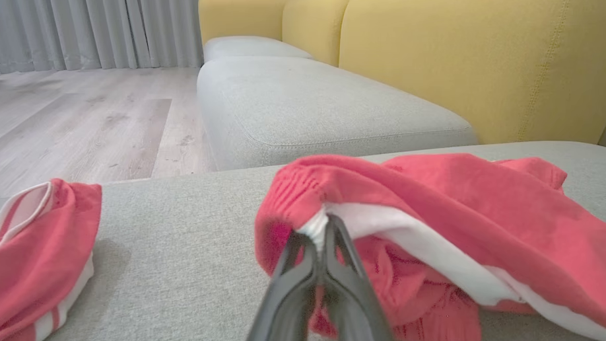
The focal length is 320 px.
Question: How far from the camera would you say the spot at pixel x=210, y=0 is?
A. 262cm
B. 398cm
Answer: A. 262cm

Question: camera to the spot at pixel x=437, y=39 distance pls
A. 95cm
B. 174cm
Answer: A. 95cm

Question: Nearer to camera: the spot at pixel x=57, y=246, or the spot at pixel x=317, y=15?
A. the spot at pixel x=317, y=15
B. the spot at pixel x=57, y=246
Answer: B. the spot at pixel x=57, y=246

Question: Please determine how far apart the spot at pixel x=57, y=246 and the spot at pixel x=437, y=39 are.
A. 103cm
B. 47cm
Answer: A. 103cm

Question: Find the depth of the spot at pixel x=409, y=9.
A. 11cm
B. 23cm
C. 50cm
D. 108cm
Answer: D. 108cm

